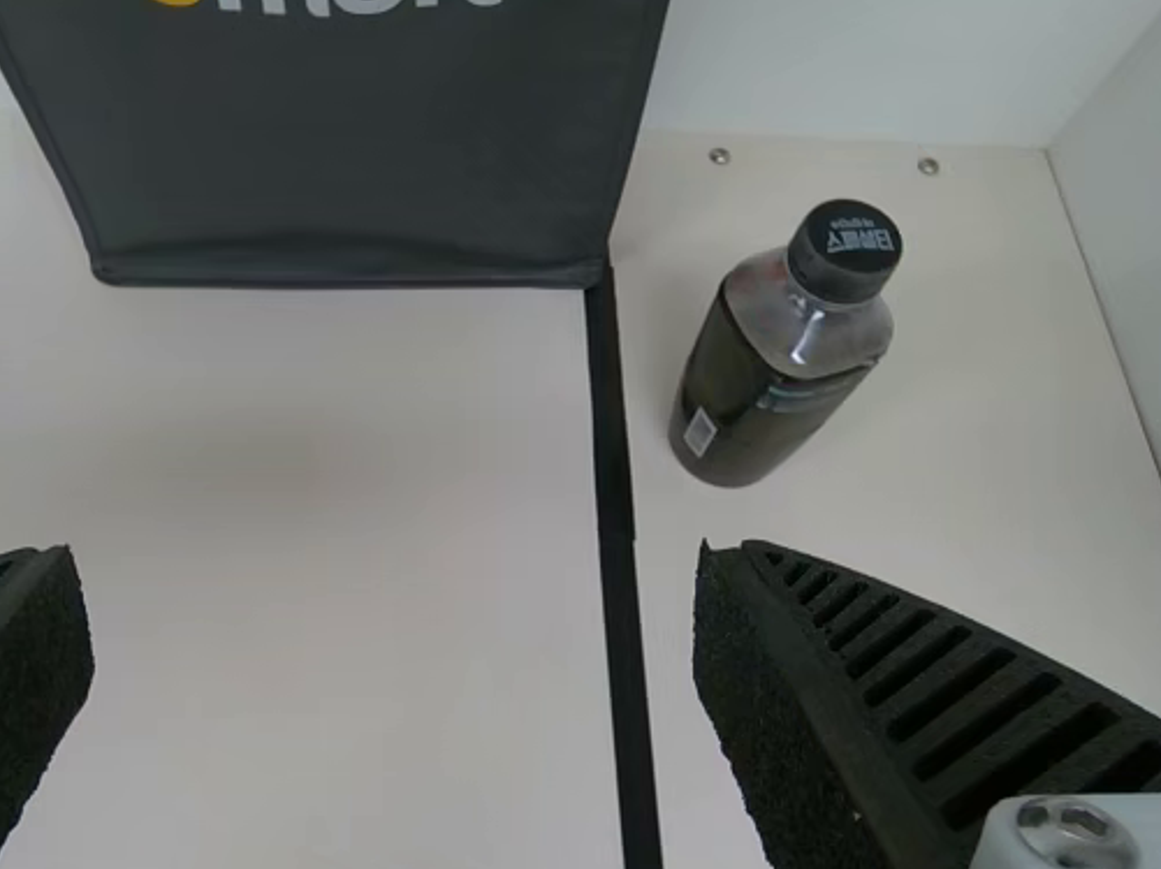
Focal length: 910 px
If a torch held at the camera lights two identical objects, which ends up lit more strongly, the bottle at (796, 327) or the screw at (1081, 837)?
the screw
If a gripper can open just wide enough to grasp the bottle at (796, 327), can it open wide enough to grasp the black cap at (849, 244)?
yes
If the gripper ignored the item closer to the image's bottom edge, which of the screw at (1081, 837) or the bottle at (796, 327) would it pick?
the bottle
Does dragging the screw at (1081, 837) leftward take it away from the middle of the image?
no
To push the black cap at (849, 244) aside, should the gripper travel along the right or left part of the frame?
right
